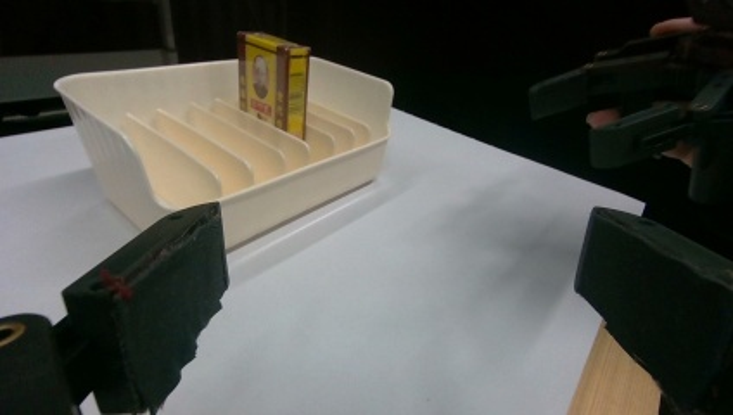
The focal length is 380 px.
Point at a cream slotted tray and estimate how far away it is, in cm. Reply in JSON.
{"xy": [182, 151], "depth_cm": 24.9}
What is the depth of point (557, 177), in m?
0.451
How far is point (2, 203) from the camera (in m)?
0.278
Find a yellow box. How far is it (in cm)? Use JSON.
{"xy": [274, 57], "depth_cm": 27.8}
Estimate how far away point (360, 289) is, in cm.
25.3
